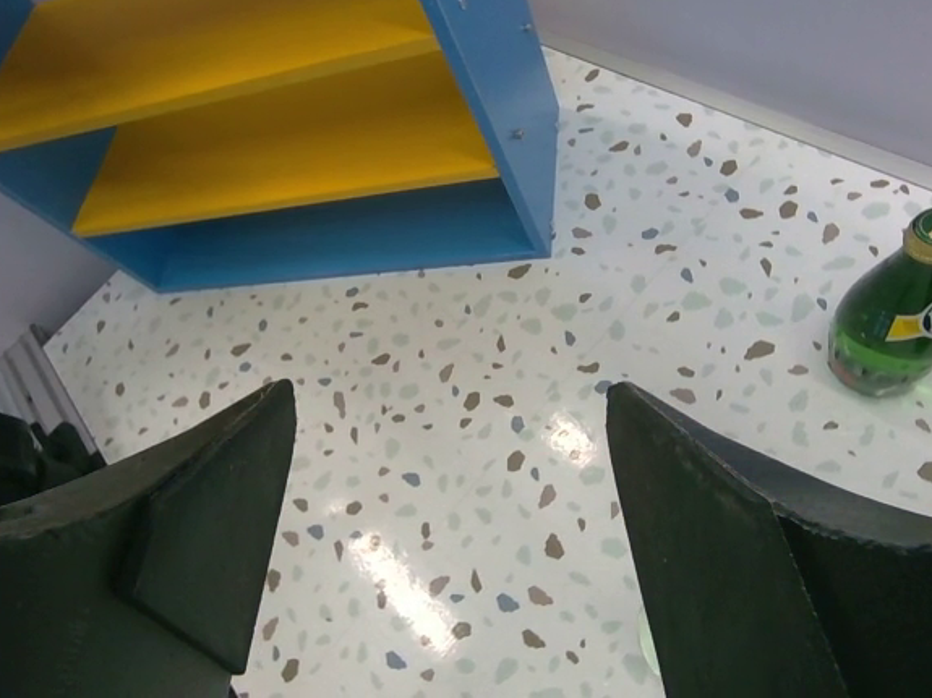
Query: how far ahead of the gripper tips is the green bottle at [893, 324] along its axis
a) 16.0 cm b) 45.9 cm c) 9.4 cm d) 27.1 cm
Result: a)
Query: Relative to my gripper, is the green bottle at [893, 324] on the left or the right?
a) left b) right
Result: b)
